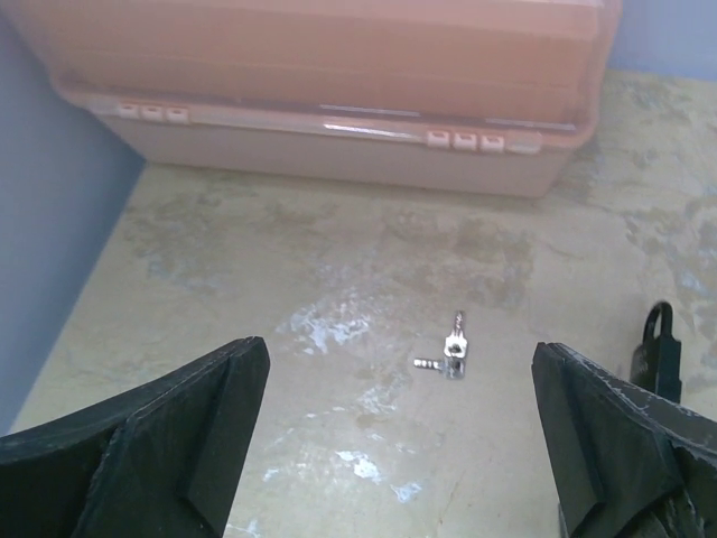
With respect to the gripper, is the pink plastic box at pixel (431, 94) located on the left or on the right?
right
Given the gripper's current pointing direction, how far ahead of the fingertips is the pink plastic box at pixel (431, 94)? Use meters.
0.236
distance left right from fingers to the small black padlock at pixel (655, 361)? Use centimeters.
17.5 right
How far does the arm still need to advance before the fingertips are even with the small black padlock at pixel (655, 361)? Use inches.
4.0
